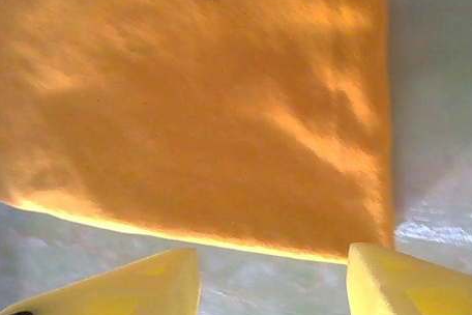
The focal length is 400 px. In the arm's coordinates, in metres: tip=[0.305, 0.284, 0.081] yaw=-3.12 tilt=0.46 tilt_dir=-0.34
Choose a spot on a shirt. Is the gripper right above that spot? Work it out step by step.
Shirt: at (171, 44)
Spot straight below the gripper: (335, 175)
Offset right in the image ~ -0.064 m
Offset up in the image ~ 0.043 m
Image right, in the arm's axes = (cos(yaw), sin(yaw)) = (cos(-3.12), sin(-3.12)) = (-1.000, -0.022)
Image up, in the arm's axes = (-sin(yaw), cos(yaw)) = (0.022, -1.000)
Move = offset right * image right + offset up * image up = -0.064 * (-1.000, -0.022) + 0.043 * (0.022, -1.000) = (0.065, -0.042) m
Target = tip + move = (0.305, 0.284) + (0.065, -0.042) = (0.370, 0.242) m
Length of the move = sqrt(0.065**2 + (-0.042)**2) = 0.077 m
Lined up (within 0.02 m)? 0.077 >= 0.02, so no
